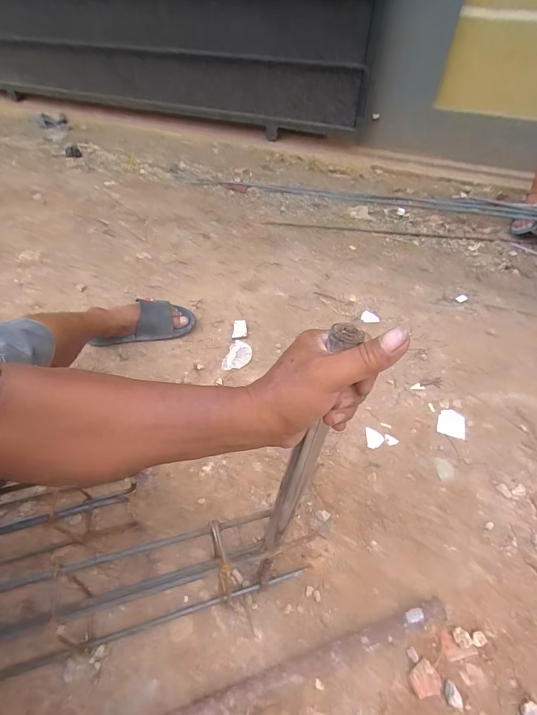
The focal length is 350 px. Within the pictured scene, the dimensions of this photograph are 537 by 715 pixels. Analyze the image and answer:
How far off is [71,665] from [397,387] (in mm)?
684

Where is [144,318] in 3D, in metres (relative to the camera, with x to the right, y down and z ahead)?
(-0.292, -0.093, 0.812)

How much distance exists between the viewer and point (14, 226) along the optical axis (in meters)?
1.212

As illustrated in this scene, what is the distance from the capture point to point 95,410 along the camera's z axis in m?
0.245

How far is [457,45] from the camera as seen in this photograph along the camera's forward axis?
125.7cm

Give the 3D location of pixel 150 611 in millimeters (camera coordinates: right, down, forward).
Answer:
(-161, 345, 470)

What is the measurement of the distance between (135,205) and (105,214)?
11.3cm

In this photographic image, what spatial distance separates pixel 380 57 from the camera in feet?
4.065

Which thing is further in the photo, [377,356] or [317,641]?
[317,641]

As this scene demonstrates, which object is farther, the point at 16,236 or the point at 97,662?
the point at 16,236

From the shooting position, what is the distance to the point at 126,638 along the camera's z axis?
1.474 ft

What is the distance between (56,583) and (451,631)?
1.807 feet

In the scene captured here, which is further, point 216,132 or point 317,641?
point 216,132

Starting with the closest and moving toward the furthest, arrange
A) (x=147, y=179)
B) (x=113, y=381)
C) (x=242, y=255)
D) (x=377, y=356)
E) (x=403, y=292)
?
(x=377, y=356) → (x=113, y=381) → (x=403, y=292) → (x=242, y=255) → (x=147, y=179)

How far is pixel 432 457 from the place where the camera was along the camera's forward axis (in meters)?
0.629

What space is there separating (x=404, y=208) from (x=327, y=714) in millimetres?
1349

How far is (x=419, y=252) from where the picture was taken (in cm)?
107.5

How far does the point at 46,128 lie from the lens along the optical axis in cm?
211.5

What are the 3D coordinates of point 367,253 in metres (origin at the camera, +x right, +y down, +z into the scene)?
(0.307, -0.325, 1.075)

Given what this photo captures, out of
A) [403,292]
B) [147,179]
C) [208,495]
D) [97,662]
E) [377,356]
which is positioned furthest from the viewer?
[147,179]

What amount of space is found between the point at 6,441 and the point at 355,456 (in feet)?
1.746

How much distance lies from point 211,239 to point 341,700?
110.7cm

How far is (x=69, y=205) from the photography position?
4.364 ft
